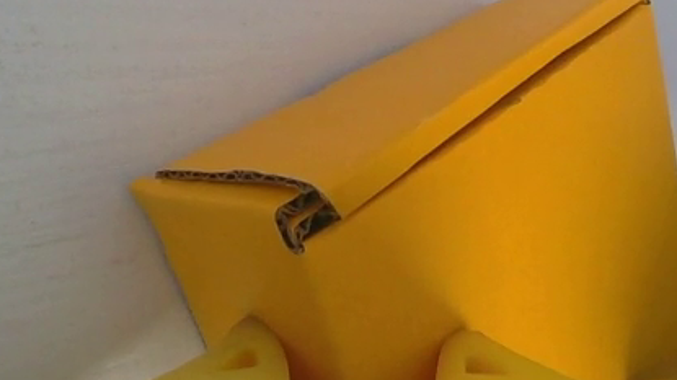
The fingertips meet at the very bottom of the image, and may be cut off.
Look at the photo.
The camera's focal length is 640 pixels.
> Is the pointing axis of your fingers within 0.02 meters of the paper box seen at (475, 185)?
no
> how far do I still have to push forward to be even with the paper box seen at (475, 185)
about 12 millimeters
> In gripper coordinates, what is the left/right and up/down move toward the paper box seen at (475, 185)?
right 18 millimeters, up 24 millimeters
